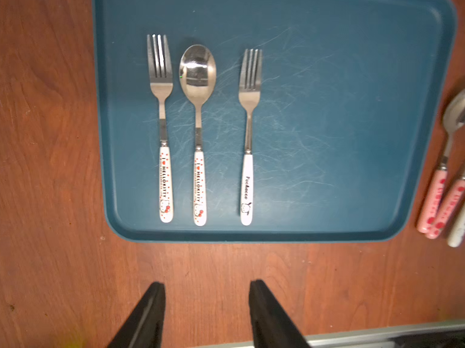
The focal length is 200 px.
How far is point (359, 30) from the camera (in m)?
0.219
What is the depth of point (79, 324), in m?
0.267
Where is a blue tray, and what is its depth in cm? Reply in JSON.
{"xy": [355, 45], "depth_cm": 22.2}
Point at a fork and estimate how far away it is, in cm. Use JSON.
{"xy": [157, 46], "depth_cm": 20.4}
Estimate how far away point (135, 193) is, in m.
0.235
